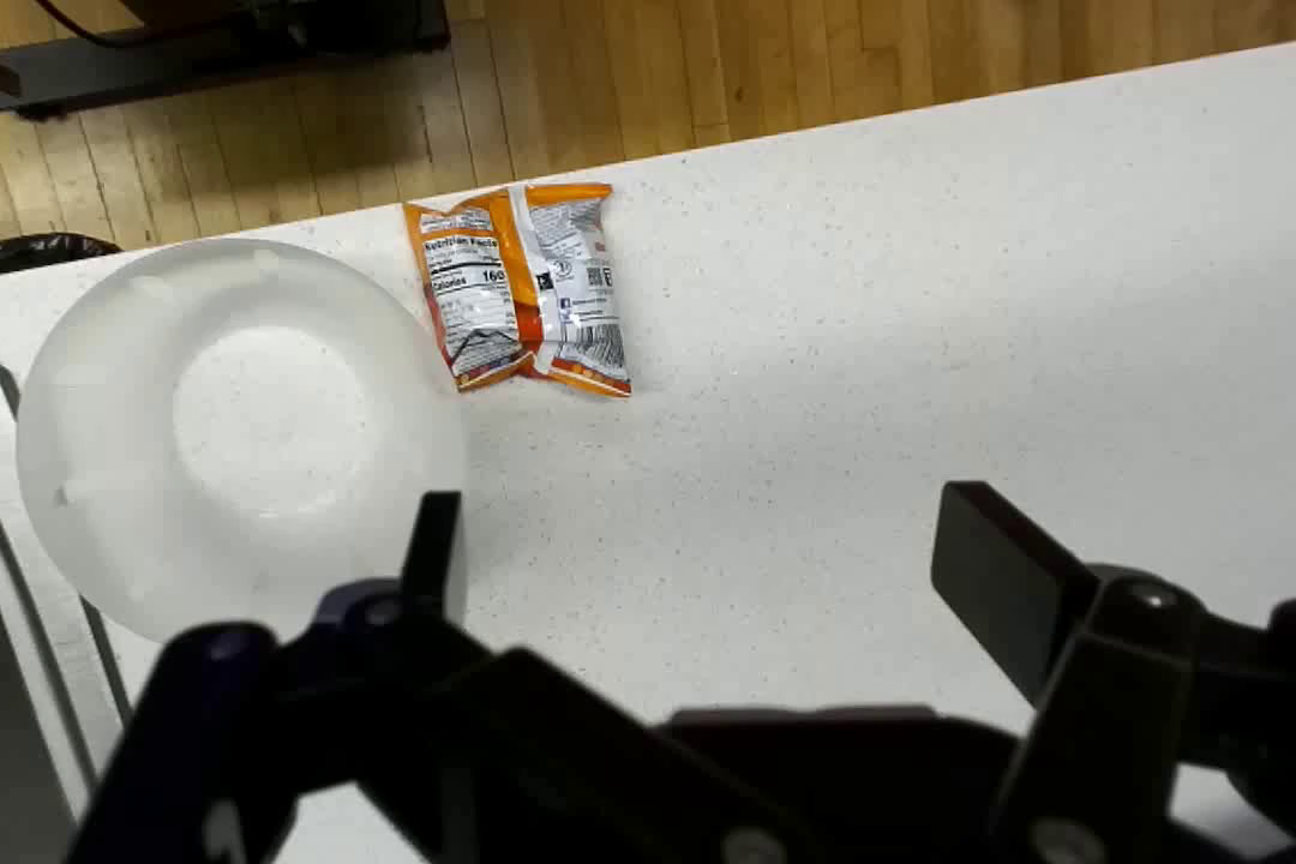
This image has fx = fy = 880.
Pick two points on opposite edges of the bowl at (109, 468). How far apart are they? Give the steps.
Real size ~ 19.9 cm
Edge pixels: (43, 545), (421, 324)
Size in the image = sqrt((421 - 43)**2 + (545 - 324)**2) = 438 px
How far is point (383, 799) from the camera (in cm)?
11.4
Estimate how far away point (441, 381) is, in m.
0.430
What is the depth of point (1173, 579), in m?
0.623
